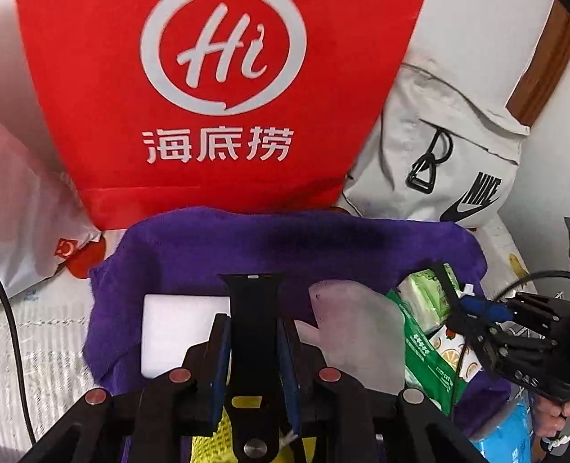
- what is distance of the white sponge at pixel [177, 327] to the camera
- 143 millimeters
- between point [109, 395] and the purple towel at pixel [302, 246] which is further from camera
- The purple towel at pixel [302, 246]
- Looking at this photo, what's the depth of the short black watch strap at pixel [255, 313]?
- 117 millimeters
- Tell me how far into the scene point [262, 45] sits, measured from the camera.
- 118 millimeters
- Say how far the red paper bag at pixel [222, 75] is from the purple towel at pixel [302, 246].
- 144 millimeters
